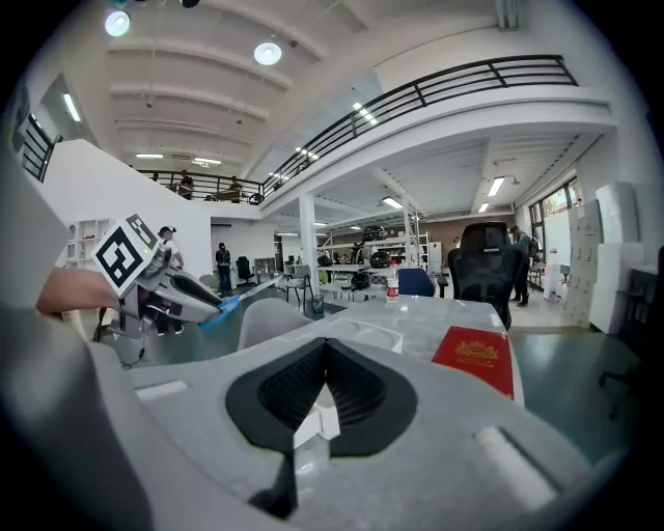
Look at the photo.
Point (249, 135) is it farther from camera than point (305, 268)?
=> Yes.
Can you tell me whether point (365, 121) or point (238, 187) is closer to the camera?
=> Point (365, 121).
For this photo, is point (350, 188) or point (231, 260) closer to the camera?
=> Point (350, 188).
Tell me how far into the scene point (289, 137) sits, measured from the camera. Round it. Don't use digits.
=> Sixteen feet.
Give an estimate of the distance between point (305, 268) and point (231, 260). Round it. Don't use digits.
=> Eleven feet.
